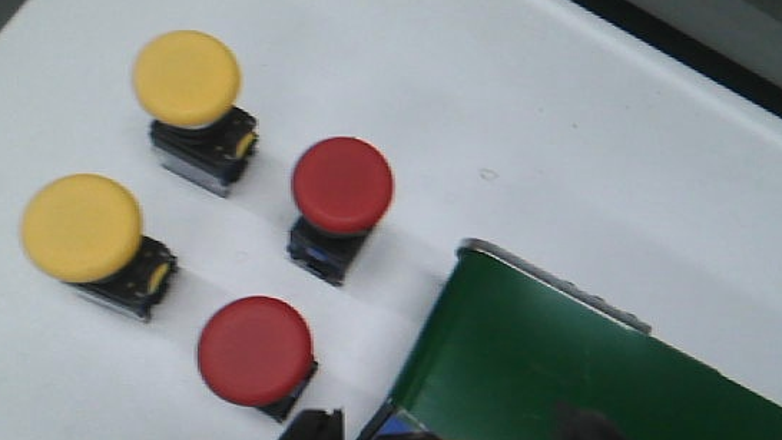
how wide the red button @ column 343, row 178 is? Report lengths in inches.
Probably around 1.4 in.
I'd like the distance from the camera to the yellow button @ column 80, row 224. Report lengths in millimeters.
The camera is 239 mm from the yellow button @ column 80, row 224.
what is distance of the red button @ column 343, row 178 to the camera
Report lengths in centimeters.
I'd say 26.1 cm.
